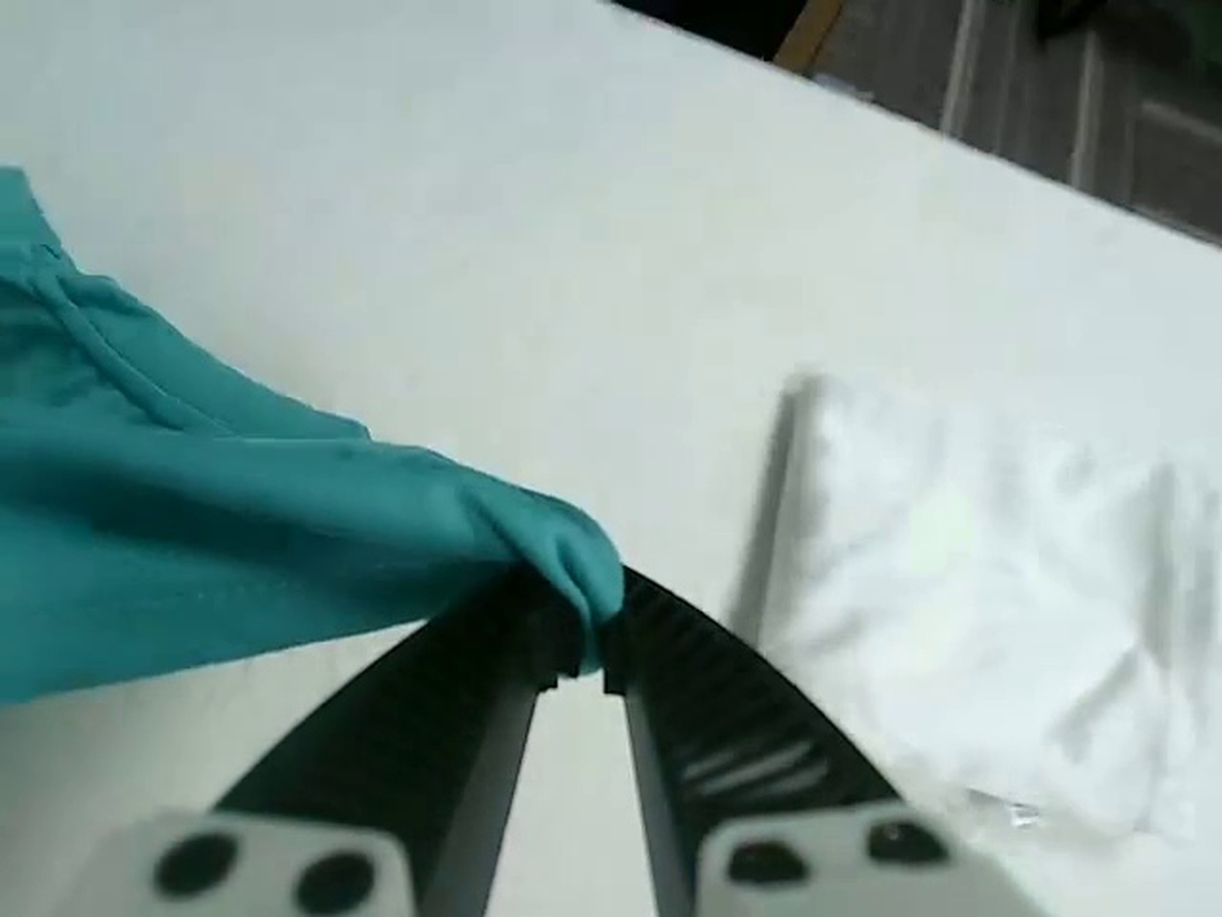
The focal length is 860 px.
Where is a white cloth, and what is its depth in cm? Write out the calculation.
Position in the image: (990, 602)
Edges: (960, 820), (1020, 433)
Span in pixels = √((1020 − 960)² + (820 − 433)²) = 392 px
Real span ≈ 14.1 cm
Distance from the camera = focal length × real span / span in pixels = 860 × 14.1 / 392 = 30.9 cm
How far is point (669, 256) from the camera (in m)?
0.34
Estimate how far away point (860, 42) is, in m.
1.29
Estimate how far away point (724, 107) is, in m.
0.37
